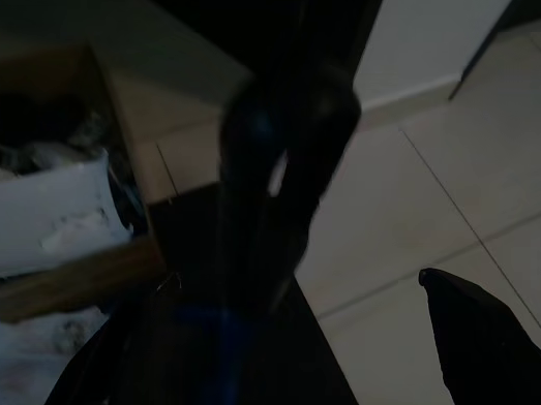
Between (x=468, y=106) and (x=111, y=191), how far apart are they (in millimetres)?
853

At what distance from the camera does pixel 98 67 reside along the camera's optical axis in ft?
2.566

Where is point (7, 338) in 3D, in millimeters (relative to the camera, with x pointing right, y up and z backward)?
(-424, -219, -665)

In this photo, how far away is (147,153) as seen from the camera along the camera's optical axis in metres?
0.885

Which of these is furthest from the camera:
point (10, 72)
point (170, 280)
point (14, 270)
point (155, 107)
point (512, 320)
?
point (155, 107)

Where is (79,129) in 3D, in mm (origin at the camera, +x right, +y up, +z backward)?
(-393, 150, -855)

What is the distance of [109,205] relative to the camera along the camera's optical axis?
27.25 inches

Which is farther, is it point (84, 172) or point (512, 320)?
point (84, 172)

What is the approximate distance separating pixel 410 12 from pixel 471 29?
19.8 centimetres

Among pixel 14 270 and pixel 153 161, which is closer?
pixel 14 270

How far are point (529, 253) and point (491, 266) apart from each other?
0.090 metres

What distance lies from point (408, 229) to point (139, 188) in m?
0.538

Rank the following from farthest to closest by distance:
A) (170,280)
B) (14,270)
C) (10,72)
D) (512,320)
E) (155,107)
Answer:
(155,107)
(10,72)
(14,270)
(170,280)
(512,320)

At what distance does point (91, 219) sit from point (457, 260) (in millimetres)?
696

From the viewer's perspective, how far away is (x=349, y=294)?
31.39 inches

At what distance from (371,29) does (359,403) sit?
0.634 metres

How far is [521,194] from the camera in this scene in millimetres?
931

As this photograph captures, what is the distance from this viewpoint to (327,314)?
0.776m

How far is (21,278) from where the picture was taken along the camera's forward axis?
589 mm

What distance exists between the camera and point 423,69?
883 mm

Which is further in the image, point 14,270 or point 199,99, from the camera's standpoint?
point 199,99

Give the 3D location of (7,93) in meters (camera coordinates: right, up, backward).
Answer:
(-0.514, 0.213, -0.812)

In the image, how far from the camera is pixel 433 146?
3.193 ft
